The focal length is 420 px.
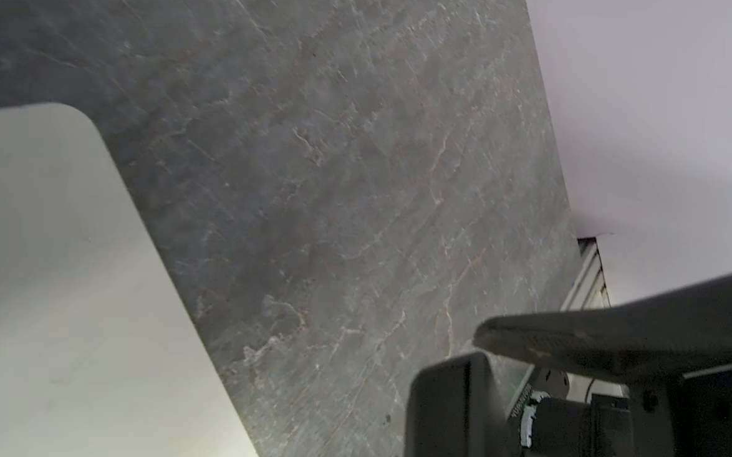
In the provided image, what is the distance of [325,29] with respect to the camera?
268mm

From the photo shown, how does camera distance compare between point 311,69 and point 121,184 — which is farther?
point 311,69

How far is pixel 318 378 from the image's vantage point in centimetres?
24.3

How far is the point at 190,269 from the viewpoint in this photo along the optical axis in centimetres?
20.6

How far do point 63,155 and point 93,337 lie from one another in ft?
0.197

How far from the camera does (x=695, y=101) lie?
435 millimetres

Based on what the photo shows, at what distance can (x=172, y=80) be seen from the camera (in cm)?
20.8

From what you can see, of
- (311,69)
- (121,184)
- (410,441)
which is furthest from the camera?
(311,69)

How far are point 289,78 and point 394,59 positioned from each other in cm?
9.4

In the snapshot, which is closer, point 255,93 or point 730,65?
point 255,93

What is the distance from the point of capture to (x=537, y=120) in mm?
476

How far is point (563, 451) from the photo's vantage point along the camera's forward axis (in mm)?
332

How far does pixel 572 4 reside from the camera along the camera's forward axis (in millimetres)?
465

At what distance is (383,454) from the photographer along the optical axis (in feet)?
0.885

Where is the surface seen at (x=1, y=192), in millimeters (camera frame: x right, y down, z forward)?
(-111, -10, 159)

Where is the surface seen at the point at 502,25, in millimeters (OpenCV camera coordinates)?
(145, -199, 429)

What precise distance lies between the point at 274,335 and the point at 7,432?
98 mm

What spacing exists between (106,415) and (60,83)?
0.114 meters

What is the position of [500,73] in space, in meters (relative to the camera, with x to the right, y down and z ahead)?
(0.140, -0.149, 0.419)

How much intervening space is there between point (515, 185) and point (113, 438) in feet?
1.225

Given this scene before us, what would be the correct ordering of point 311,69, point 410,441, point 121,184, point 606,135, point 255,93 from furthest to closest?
point 606,135 > point 311,69 > point 255,93 > point 121,184 > point 410,441

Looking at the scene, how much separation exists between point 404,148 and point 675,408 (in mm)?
235

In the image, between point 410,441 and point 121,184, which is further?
point 121,184
